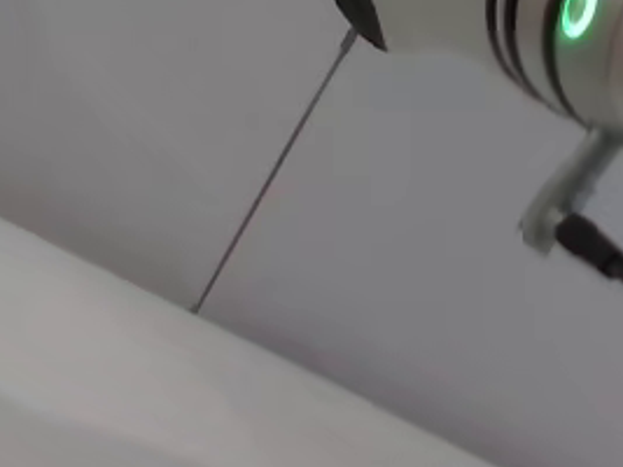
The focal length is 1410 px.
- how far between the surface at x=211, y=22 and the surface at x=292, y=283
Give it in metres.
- That's roughly 0.148m.
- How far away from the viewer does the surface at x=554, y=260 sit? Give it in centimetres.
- It's about 76.4cm away.
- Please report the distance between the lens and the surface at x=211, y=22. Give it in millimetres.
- The camera is 715mm from the surface at x=211, y=22.
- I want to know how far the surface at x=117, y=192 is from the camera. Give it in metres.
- That's 0.740m.
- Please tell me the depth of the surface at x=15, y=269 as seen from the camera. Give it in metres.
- 0.679m, roughly.
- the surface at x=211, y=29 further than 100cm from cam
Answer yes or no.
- No.
